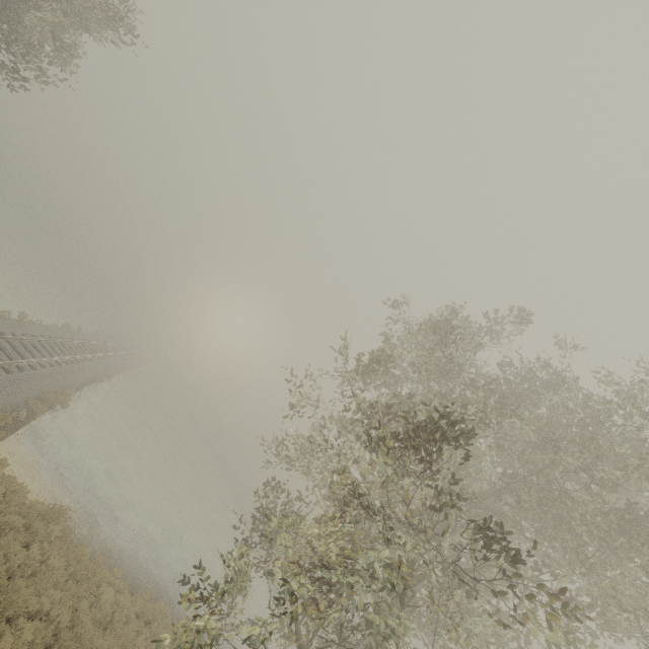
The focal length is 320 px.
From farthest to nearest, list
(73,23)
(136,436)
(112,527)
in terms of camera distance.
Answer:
(136,436), (112,527), (73,23)

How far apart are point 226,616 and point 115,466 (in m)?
18.0

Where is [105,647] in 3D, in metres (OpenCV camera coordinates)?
(-6.36, 9.40, 9.45)

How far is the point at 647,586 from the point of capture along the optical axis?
7.02m

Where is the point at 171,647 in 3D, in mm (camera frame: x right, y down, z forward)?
(-5434, 11501, 11555)

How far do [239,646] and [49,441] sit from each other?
1547cm

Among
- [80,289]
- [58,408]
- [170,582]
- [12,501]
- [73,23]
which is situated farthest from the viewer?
[80,289]

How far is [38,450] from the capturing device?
14352mm

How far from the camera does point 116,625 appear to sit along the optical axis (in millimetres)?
10781

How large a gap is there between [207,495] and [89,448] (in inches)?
879

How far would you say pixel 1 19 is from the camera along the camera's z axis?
950 cm

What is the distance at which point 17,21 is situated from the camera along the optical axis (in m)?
9.80

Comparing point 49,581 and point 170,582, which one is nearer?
point 49,581

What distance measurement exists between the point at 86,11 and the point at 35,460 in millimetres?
17072

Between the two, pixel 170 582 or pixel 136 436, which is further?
pixel 136 436

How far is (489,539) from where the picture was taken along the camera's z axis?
198 inches

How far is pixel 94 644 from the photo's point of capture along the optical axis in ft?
30.8

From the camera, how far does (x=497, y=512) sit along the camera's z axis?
1086 centimetres

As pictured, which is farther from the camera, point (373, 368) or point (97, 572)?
point (97, 572)
